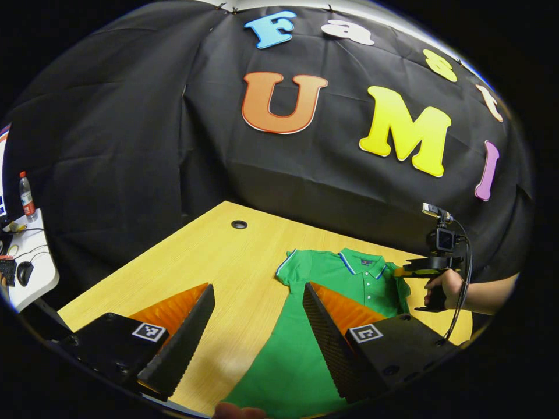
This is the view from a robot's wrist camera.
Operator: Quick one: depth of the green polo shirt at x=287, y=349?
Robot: ~22.4 centimeters
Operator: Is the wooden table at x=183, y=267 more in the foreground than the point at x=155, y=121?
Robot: yes
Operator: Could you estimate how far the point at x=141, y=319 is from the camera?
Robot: ~6.7 centimeters
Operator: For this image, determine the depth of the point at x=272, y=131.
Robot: ~62.4 centimeters
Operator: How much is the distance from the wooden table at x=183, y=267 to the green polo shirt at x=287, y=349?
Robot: ~29.4 centimeters
